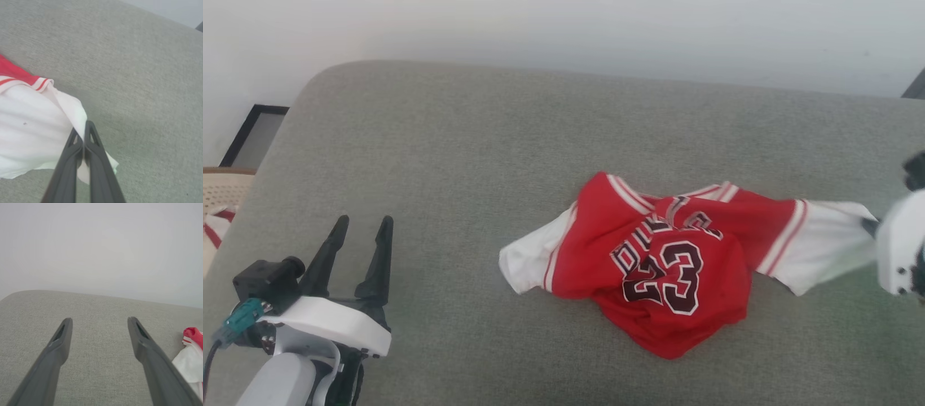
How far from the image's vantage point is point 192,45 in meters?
0.256

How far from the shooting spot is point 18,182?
14.1 centimetres

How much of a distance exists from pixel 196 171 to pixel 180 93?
10.4cm

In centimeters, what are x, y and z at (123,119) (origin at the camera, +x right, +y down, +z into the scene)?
(2.8, 2.3, 18.4)

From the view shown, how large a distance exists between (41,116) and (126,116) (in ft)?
0.363

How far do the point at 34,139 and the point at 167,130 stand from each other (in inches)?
6.49

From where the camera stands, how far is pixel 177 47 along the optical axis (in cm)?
24.4

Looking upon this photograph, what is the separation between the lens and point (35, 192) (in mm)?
143

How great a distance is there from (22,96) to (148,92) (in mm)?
162

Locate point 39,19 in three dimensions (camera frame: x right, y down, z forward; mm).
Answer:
(-92, -124, 195)

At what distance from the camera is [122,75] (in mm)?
201

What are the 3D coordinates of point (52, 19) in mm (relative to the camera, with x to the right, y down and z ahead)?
(-73, -124, 200)

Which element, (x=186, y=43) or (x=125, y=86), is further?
(x=186, y=43)

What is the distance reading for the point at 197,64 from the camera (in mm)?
244

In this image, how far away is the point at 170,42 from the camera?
24.4 cm

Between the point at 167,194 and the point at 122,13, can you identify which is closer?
the point at 167,194

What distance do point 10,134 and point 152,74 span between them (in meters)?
0.195

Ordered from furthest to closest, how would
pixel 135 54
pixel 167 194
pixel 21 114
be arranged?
pixel 135 54 > pixel 167 194 > pixel 21 114

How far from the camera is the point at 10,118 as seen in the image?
0.358ft

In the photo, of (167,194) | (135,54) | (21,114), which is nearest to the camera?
(21,114)

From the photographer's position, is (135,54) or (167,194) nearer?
(167,194)

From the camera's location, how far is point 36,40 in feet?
0.602

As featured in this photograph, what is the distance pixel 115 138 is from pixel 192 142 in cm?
10.6
